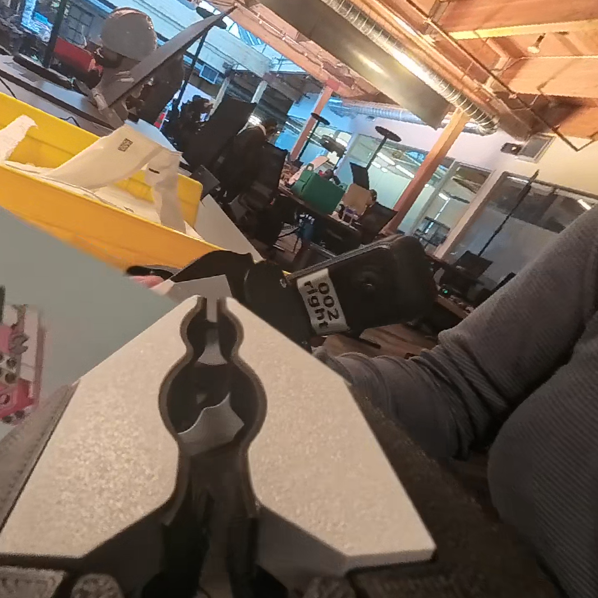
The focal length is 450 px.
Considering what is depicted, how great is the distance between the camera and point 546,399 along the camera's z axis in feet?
1.273

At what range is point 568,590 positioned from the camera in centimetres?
32.3

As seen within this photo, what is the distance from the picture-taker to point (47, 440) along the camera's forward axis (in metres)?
0.073

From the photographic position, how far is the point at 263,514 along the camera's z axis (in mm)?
67

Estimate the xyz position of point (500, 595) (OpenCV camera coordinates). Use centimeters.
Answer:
(2.6, 4.0, 6.1)

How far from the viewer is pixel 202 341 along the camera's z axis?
0.119 metres

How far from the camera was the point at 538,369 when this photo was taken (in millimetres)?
424

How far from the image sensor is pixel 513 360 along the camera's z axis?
427 mm

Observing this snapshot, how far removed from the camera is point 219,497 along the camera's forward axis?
0.788 ft

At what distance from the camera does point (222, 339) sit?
4.93 inches

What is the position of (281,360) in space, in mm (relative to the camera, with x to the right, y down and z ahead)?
(-5, 15, 104)

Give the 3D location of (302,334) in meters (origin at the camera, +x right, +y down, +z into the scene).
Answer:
(-0.002, 0.025, 0.291)
